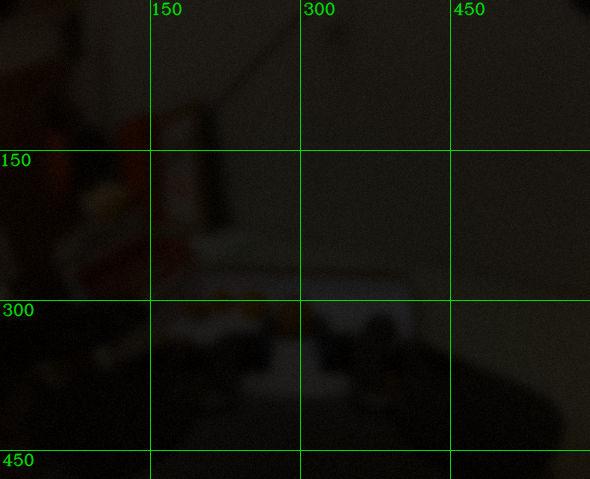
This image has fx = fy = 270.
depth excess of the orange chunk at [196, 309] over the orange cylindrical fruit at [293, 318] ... 21 cm
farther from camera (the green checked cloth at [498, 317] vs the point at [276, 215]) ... the point at [276, 215]
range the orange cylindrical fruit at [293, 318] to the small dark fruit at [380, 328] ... 18 cm
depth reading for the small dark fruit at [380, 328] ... 28 cm
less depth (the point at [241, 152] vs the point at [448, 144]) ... the point at [448, 144]
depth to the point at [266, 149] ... 54 cm
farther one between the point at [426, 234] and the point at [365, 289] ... the point at [426, 234]
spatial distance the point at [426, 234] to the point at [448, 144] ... 15 cm
